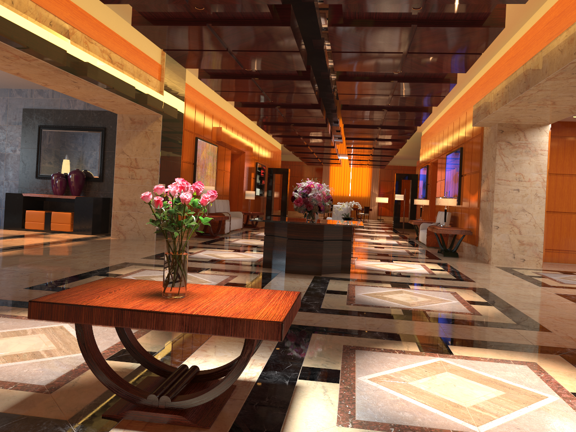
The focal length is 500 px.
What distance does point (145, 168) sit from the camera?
35.7ft

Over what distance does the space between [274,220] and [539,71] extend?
4.03 meters

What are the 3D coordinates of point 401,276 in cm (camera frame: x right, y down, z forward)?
(168, 119, 737)

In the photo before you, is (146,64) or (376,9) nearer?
(376,9)

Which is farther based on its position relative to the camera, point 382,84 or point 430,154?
point 430,154

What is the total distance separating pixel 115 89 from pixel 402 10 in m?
5.19

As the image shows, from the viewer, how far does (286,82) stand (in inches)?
376

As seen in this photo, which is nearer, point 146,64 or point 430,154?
point 146,64

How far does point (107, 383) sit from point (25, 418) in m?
0.37

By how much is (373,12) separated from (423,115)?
21.7 ft

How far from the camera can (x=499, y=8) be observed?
6.09 metres

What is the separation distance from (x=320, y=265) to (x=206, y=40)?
3.62 meters

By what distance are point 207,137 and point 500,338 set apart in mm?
11425

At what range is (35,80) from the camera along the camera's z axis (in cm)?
792

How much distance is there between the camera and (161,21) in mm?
6661

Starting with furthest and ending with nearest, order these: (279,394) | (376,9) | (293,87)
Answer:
(293,87), (376,9), (279,394)

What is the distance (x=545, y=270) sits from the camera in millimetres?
9142

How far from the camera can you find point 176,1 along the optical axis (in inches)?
229

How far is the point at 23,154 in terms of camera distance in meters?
12.4

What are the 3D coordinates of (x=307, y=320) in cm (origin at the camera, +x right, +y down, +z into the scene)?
(17, 109, 435)

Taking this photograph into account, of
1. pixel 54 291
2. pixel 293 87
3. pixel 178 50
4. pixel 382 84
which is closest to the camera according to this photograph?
pixel 54 291

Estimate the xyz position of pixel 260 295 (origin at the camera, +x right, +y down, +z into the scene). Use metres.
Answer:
(-0.15, 0.53, 2.66)

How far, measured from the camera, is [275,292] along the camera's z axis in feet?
9.05
